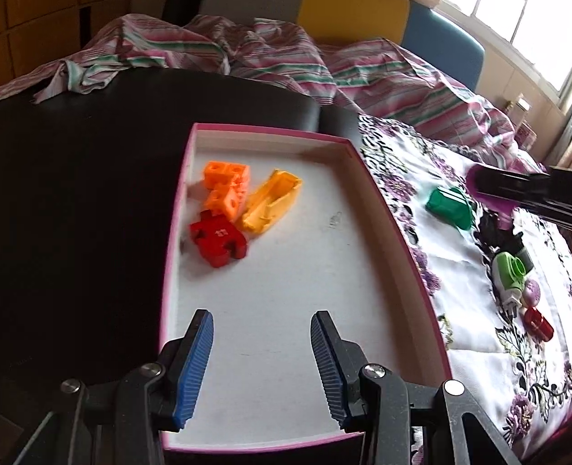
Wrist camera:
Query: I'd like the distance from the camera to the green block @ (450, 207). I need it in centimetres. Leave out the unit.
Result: 32.6
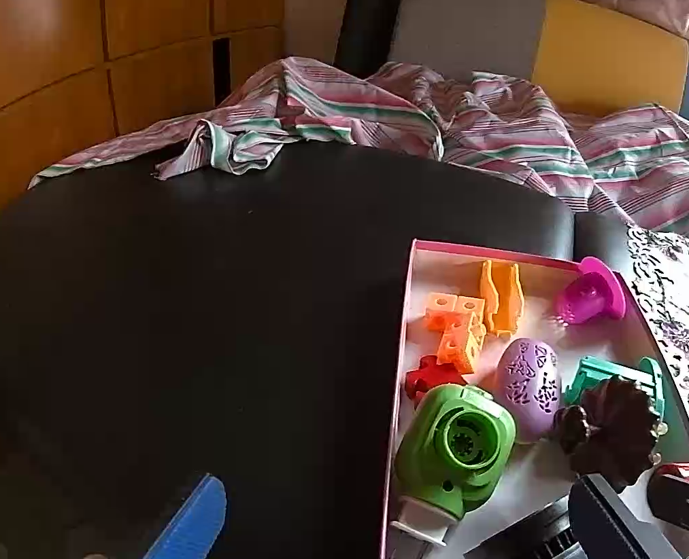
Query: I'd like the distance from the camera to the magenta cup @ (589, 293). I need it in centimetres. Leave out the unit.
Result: 27.5
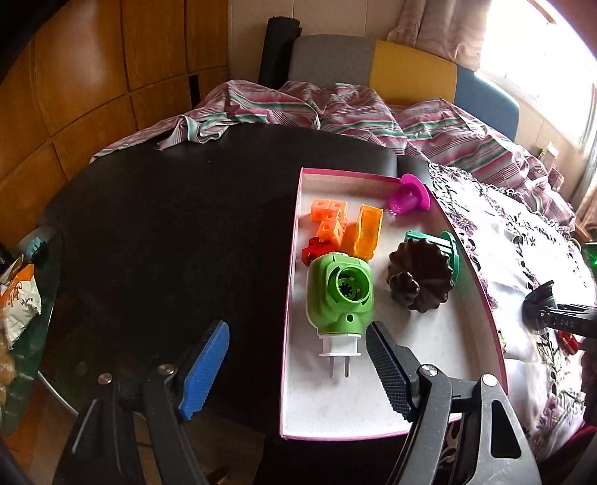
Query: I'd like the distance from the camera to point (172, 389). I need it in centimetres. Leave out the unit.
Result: 6.2
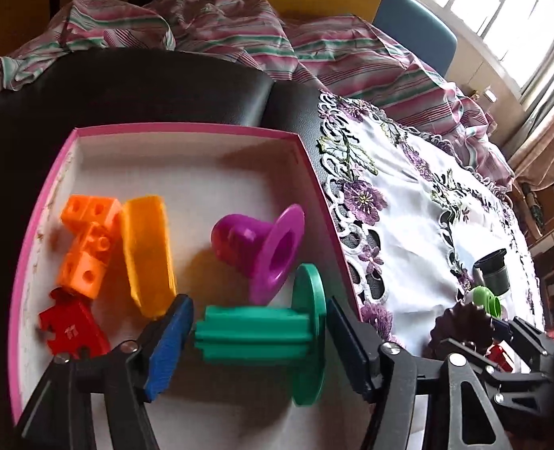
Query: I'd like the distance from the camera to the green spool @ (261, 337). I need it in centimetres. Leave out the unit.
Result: 9.6
